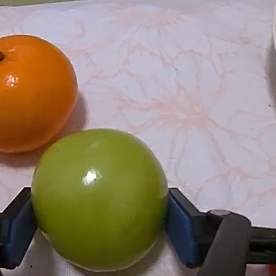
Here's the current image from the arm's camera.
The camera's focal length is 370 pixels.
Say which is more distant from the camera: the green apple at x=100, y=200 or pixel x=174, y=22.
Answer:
pixel x=174, y=22
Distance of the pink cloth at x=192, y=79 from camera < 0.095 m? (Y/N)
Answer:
N
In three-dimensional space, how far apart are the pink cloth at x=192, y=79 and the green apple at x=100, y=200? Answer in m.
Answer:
0.120 m
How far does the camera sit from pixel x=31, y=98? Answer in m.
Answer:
0.160 m
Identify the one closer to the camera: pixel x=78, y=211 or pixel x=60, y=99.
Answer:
pixel x=78, y=211
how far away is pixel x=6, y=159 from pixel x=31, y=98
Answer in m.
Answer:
0.043 m
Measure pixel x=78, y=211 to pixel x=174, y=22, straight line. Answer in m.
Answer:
0.167 m
